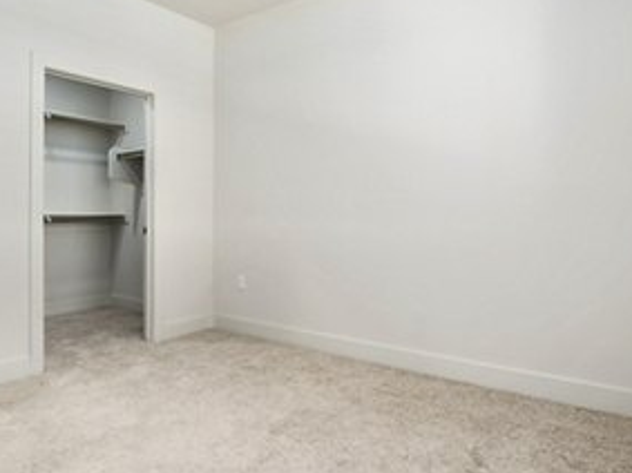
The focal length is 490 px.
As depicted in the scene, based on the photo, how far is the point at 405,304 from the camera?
3333 millimetres

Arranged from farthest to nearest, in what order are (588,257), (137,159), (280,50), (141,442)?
(137,159) > (280,50) > (588,257) > (141,442)

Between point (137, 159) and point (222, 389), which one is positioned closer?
point (222, 389)

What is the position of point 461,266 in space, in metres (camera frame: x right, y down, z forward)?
(0.87, 0.17, 3.09)

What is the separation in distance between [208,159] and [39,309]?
1.83 m

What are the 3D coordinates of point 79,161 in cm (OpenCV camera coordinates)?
(-253, -81, 508)

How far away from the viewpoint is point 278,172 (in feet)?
12.9

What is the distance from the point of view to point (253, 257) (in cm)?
410

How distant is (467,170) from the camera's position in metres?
3.02

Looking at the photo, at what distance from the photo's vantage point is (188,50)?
403 cm

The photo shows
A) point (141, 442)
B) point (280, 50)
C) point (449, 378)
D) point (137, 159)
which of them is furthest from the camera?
point (137, 159)

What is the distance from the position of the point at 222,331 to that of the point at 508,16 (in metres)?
3.16

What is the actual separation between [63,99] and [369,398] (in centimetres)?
417

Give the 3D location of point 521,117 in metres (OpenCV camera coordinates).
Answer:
(1.15, -0.69, 2.82)

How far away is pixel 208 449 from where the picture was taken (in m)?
2.21

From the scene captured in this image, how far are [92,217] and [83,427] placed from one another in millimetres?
3161

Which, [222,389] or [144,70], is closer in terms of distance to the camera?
[222,389]

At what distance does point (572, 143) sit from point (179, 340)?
3067 mm

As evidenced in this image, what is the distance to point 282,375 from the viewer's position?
10.5 feet

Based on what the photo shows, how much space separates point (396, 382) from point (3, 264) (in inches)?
98.5

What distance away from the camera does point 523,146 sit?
282 centimetres

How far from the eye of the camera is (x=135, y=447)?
2217 mm

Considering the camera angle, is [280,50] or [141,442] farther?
[280,50]
